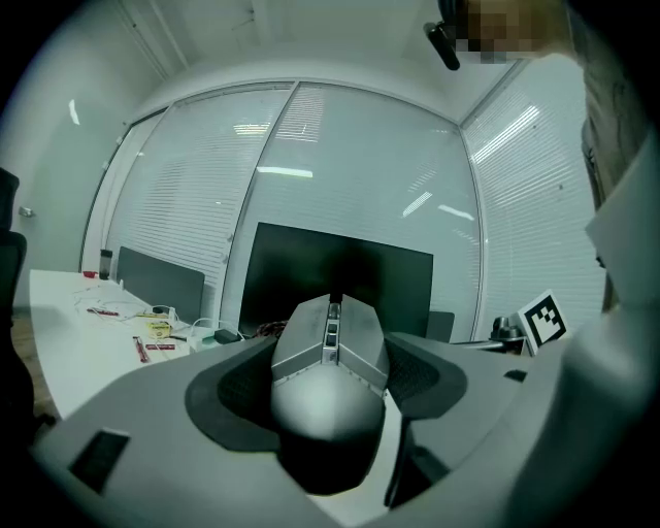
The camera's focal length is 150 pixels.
What is the true 3D distance from pixel (310, 246) to the computer mouse seen at (328, 372)? [centimeters] 41.6
Please tell me the depth of the computer mouse seen at (328, 372) as seen from the camera. [centimeters] 6.5
Hey, which is nearer the camera, pixel (442, 295) or pixel (321, 366)? pixel (321, 366)
